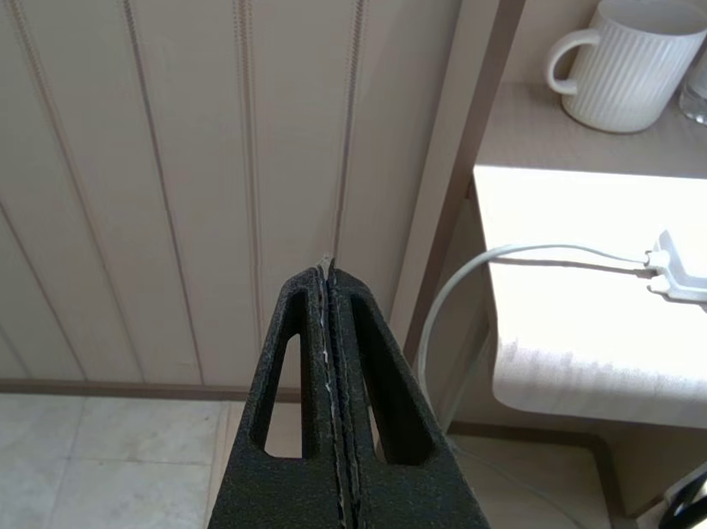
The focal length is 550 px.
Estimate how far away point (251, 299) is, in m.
0.85
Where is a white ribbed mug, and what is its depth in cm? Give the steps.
Pixel: (642, 39)
Opposite edges: (580, 31), (676, 87)
Size in pixels = sqrt((676 - 580)^2 + (87 - 31)^2) = 111 px
Actual size ≈ 9.4 cm
Distance from the camera = focal length * actual size / size in pixels = 550 * 9.4 / 111 = 46.6 cm
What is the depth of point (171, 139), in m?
0.64
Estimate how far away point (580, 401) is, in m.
0.36
